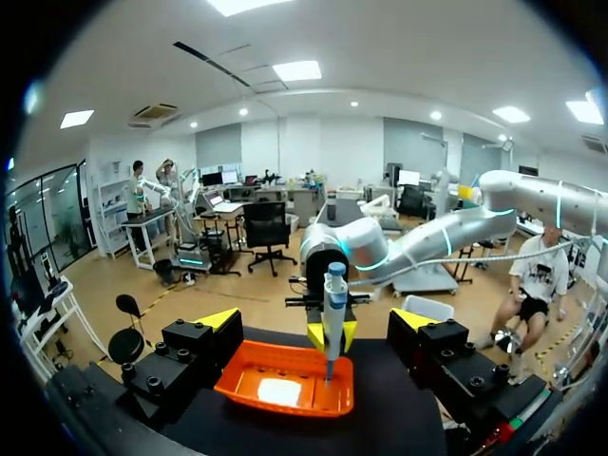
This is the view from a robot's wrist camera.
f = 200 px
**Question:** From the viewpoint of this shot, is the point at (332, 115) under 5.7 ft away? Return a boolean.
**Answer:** False

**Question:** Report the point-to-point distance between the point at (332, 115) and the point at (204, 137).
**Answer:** The estimated distance from the point at (204, 137) to the point at (332, 115) is 12.2 ft.

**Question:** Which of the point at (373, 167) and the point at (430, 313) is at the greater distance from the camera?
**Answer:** Depth comparison of the point at (373, 167) and the point at (430, 313): the farther is the point at (373, 167).

